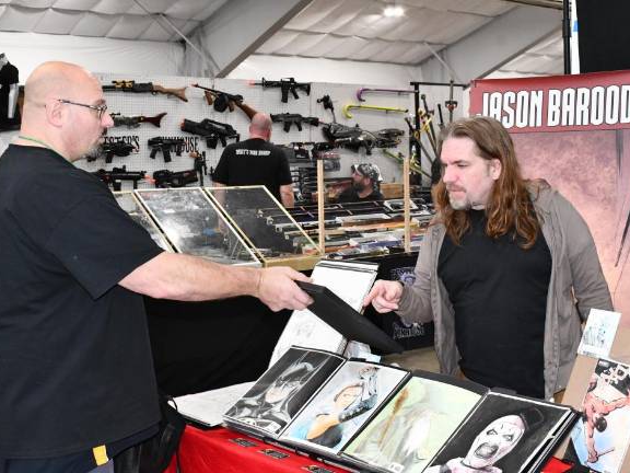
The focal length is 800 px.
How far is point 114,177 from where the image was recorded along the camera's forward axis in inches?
298

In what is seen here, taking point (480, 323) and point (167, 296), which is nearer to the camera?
point (167, 296)

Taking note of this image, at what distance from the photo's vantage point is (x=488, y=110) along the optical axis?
2989 mm

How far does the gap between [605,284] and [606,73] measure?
85 cm

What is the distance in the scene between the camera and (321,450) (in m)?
1.78

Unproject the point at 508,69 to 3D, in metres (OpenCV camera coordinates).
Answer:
(4.06, -3.51, 16.78)

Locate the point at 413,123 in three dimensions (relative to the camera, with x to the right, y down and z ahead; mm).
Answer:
(1286, -1471, 10345)

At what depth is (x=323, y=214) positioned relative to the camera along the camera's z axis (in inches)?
175

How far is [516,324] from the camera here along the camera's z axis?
2154 mm

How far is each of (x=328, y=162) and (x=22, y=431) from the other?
7.42 metres

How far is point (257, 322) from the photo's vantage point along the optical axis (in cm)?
424

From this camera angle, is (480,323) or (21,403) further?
(480,323)

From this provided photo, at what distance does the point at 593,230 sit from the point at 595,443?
1306mm

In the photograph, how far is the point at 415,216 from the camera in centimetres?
655

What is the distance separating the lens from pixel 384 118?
9952mm

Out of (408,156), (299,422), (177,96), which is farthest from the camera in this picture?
(408,156)

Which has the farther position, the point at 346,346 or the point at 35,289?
the point at 346,346

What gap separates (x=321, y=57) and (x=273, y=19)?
4.14 metres

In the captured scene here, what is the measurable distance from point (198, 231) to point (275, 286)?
250cm

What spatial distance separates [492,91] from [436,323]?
1.07m

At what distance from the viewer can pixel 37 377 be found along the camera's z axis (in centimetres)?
163

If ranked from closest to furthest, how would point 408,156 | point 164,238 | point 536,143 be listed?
point 536,143, point 164,238, point 408,156

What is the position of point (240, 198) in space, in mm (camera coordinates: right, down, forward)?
(-435, -219, 4614)
